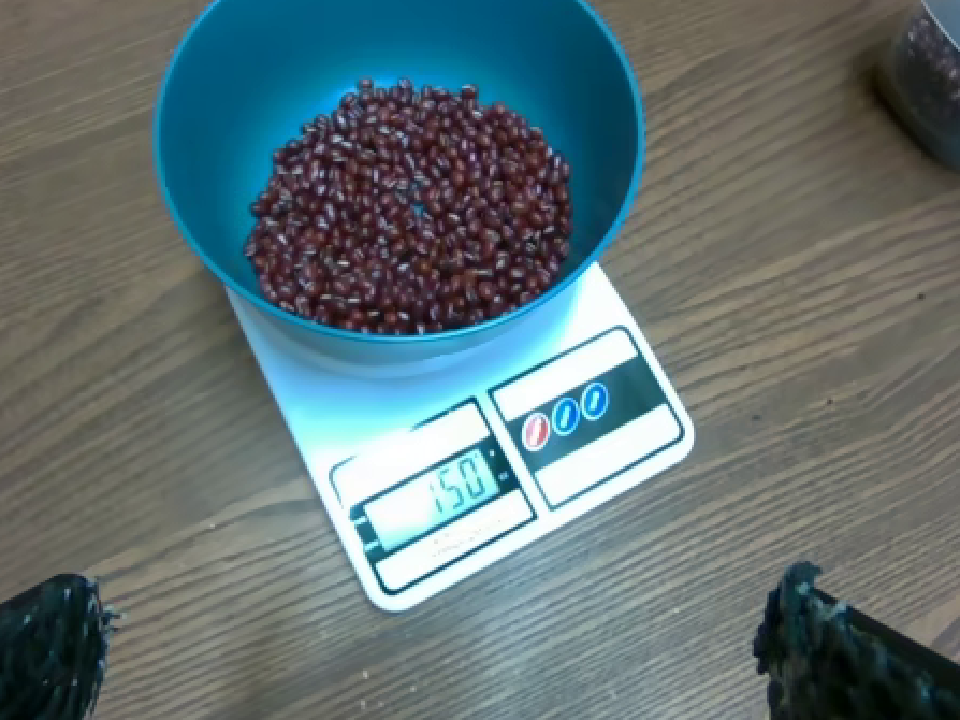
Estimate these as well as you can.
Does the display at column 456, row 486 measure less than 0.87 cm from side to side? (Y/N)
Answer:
N
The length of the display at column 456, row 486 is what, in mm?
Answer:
About 52 mm
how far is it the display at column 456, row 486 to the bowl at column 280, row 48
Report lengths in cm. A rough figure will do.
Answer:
About 19 cm
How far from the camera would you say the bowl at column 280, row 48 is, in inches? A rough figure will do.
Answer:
About 11 in
